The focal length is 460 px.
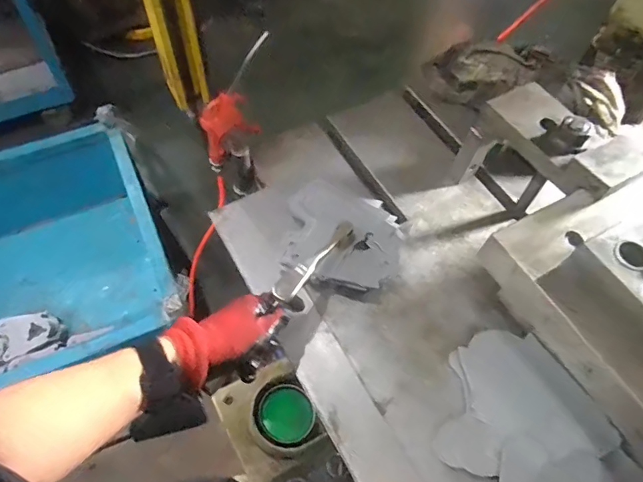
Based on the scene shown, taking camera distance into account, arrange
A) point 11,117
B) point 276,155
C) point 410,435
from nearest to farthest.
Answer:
point 410,435 → point 276,155 → point 11,117

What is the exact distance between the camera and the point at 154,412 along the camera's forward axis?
414mm

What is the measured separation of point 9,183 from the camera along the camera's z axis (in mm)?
1420

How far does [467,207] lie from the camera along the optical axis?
68.7 cm

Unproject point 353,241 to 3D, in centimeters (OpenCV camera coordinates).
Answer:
(4.0, 0.1, 59.1)

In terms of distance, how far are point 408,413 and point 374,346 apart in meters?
0.084

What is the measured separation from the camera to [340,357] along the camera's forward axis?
1.820ft

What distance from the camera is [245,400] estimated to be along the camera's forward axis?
595mm

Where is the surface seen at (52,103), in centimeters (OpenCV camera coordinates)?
(-117.2, -59.8, 192.5)

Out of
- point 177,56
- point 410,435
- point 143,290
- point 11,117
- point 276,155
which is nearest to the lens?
point 410,435

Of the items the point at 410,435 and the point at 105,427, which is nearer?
the point at 105,427

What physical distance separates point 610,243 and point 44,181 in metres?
1.578

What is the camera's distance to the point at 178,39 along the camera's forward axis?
0.608 metres

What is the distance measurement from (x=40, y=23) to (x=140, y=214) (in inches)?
43.94

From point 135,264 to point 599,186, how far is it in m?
1.352

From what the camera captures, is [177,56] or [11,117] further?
[11,117]

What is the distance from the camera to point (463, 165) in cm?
67.6

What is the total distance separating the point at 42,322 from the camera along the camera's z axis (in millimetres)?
1300

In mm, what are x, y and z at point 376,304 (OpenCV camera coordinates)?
(71, 83, 599)

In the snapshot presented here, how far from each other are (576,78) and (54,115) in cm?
202.0

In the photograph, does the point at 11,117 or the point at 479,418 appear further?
the point at 11,117

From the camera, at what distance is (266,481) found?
551 millimetres

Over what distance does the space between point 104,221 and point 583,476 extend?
4.884 ft
